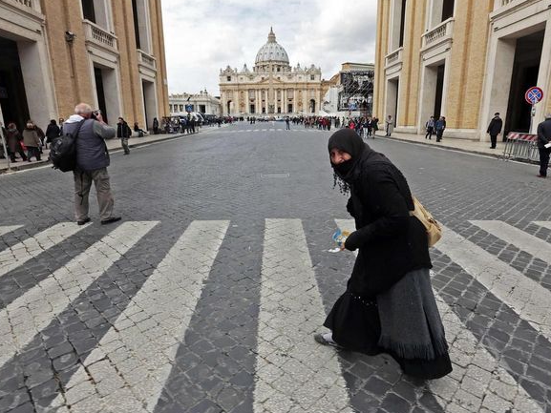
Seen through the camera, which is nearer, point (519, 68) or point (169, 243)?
point (169, 243)

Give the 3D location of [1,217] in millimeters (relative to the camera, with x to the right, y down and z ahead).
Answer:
(-4886, 206, 6468)

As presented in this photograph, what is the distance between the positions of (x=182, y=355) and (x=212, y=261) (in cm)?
175

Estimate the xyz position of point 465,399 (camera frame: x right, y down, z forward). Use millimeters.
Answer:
(1193, 1213, 2287)

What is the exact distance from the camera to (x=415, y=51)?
1197 inches

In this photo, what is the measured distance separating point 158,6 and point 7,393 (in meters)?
42.6

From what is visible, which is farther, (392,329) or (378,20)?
(378,20)

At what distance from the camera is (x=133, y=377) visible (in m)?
2.48

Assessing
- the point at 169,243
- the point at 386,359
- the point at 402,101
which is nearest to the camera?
the point at 386,359

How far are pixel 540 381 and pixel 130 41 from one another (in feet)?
109

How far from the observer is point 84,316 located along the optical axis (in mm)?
3254

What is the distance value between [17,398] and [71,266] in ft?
7.25

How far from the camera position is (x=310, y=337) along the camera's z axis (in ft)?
9.61

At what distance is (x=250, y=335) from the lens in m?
2.95

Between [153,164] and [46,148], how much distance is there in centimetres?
886

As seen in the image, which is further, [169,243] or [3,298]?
[169,243]

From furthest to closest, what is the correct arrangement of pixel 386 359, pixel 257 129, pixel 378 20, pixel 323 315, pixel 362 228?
pixel 257 129, pixel 378 20, pixel 323 315, pixel 386 359, pixel 362 228

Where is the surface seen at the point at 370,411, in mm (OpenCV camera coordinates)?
(572, 1244, 2200)

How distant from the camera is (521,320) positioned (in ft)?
10.3

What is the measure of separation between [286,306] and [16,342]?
7.29 ft

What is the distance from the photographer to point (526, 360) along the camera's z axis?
264cm

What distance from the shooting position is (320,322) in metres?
3.11

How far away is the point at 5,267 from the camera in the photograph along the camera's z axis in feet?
14.2
